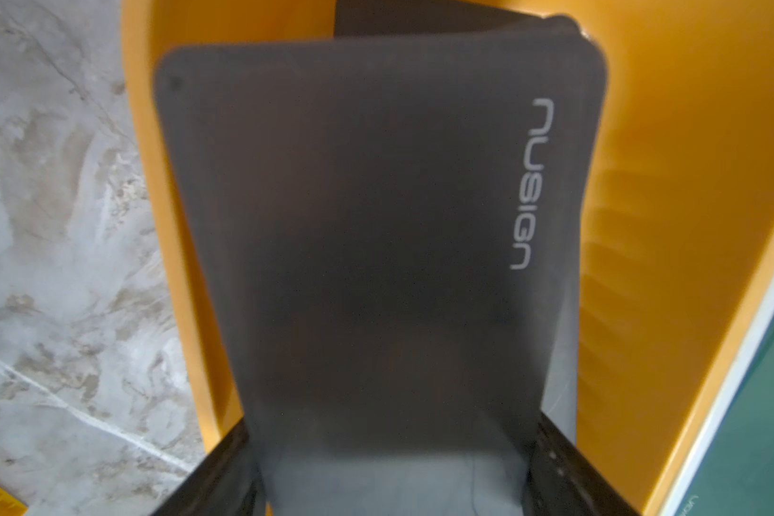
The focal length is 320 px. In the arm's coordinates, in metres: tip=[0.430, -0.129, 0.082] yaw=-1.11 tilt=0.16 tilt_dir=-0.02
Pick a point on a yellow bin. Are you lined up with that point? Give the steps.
Yellow bin: at (717, 29)
Where the gripper would land: (382, 305)
Error right in the image ≈ 0.091 m
Error up in the image ≈ 0.102 m
Image right, in the arm's axes = (cos(yaw), sin(yaw)) = (cos(-1.11), sin(-1.11)) = (0.445, -0.896)
Image up, in the arm's axes = (-sin(yaw), cos(yaw)) = (0.896, 0.445)
Move = error right × image right + error up × image up = 0.091 × (0.445, -0.896) + 0.102 × (0.896, 0.445) = (0.132, -0.036) m
New position = tip + move = (0.430, -0.129) + (0.132, -0.036) = (0.562, -0.165) m
Length of the move = √(0.132² + (-0.036)²) = 0.137 m
Lined up (within 0.02 m)? 0.137 ≥ 0.02, so no
